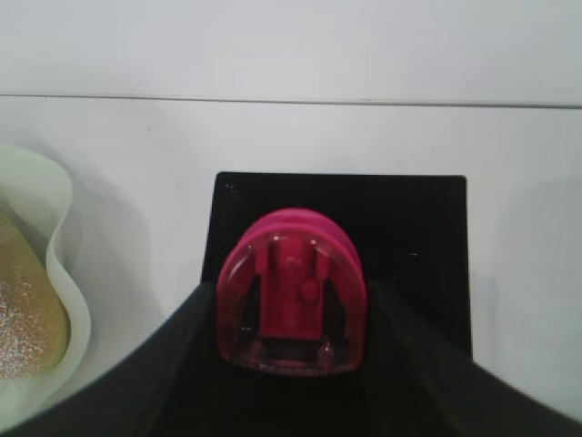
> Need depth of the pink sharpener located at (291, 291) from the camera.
0.107 metres
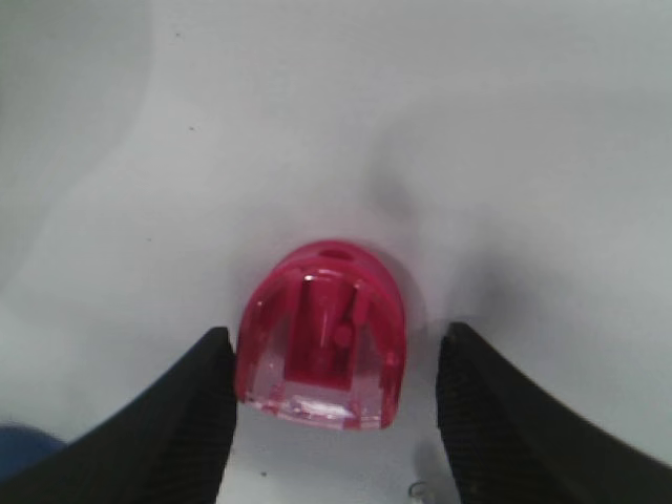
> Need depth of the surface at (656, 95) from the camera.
0.107 metres
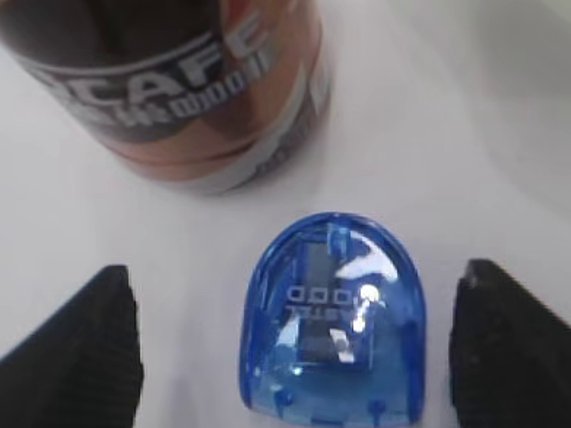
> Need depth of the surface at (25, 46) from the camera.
0.105 metres
